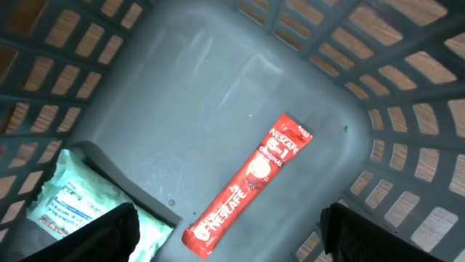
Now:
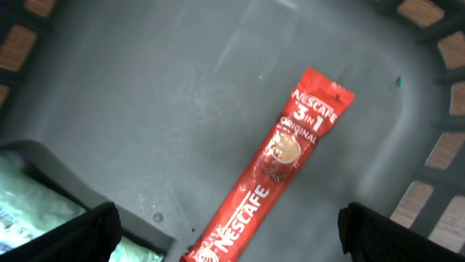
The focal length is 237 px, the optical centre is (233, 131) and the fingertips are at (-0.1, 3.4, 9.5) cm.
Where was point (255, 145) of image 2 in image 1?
[241, 162]
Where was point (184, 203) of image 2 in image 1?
[189, 195]
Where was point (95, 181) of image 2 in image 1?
[131, 173]
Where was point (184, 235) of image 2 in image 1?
[188, 216]
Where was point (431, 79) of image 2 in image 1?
[366, 131]
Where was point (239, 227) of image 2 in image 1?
[224, 215]
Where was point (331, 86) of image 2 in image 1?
[297, 128]
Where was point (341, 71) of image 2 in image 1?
[307, 116]
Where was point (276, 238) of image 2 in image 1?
[249, 225]
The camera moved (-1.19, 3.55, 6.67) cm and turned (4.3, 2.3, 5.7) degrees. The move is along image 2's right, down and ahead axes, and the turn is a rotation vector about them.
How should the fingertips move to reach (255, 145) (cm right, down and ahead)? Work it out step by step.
In image 1: (241, 162)
Lens distortion: small
Corrected for the turn = (241, 162) rotated by (-4.3, -2.3, -5.7) degrees = (236, 180)
Shift in y = 180 − 145 = 35 px
Pixels from centre = 180 − 131 = 49 px
Depth = (focal length × move down − pixels from centre × move ahead) / shift = (237 × 3.55 − 49 × 6.67) / 35 = (841.35 − 326.83) / 35 = 514.52 / 35 = 14.7 cm
Right of the camera = (x − centre x) × depth / focal length = (255 − 233) × 14.7 / 237 = 1.4 cm
Down from the camera = (y − centre y) × depth / focal length = (145 − 131) × 14.7 / 237 = 0.9 cm
Offset = (right, down, depth) − fingertips = (1.4, 0.9, 14.7) − (-0.1, 3.4, 9.5) = (1.5, -2.5, 5.2) cm
If I closed now, would that point be between the fingertips? no
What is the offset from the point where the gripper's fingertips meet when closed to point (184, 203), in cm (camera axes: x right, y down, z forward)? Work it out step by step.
In image 1: (189, 195)
Lens distortion: small
Corrected for the turn = (189, 195) rotated by (-4.3, -2.3, -5.7) degrees = (186, 220)
Shift in y = 220 − 203 = 17 px
Pixels from centre = 220 − 131 = 89 px
Depth = (focal length × move down − pixels from centre × move ahead) / shift = (237 × 3.55 − 89 × 6.67) / 17 = (841.35 − 593.63) / 17 = 247.72 / 17 = 14.6 cm
Right of the camera = (x − centre x) × depth / focal length = (184 − 233) × 14.6 / 237 = -3.0 cm
Down from the camera = (y − centre y) × depth / focal length = (203 − 131) × 14.6 / 237 = 4.4 cm
Offset = (right, down, depth) − fingertips = (-3.0, 4.4, 14.6) − (-0.1, 3.4, 9.5) = (-2.9, 1.0, 5.1) cm
If I closed now, would that point be between the fingertips? no
